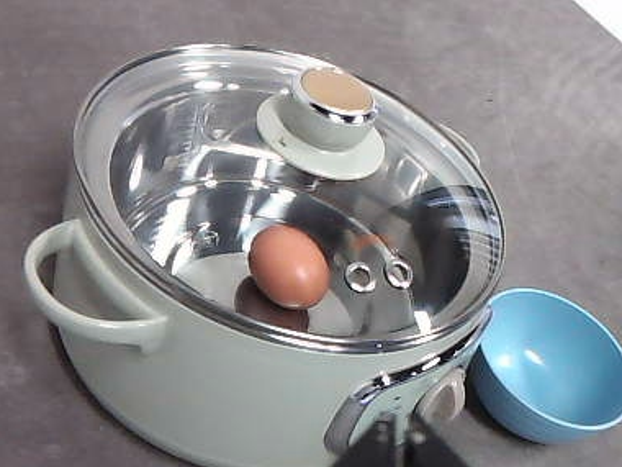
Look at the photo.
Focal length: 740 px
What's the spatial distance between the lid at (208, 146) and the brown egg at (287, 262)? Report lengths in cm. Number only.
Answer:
9.4
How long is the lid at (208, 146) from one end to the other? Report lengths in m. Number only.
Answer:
0.235
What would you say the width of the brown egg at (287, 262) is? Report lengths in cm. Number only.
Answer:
5.4
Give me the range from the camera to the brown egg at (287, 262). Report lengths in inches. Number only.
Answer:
17.2
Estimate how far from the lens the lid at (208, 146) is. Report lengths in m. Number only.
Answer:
0.463
